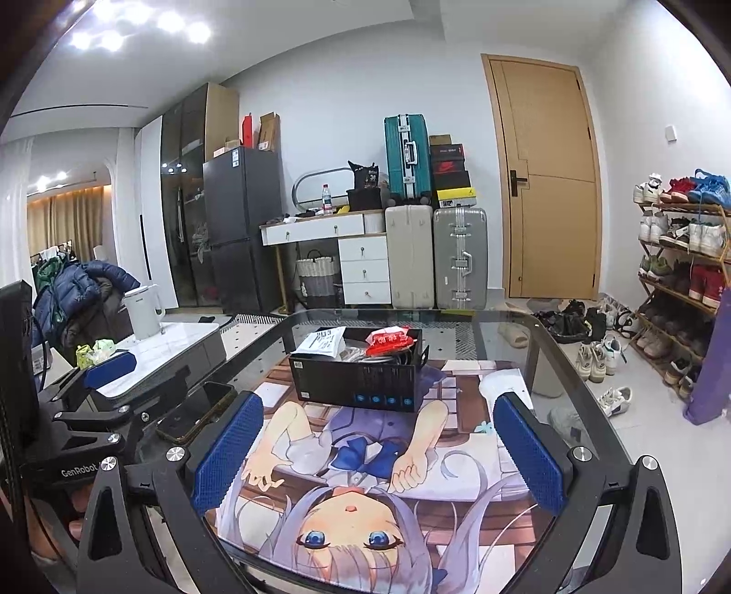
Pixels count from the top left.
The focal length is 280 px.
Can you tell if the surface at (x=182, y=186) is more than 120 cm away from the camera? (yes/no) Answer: yes
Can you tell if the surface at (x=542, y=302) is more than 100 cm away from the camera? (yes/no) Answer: yes
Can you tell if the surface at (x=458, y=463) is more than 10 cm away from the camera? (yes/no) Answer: yes
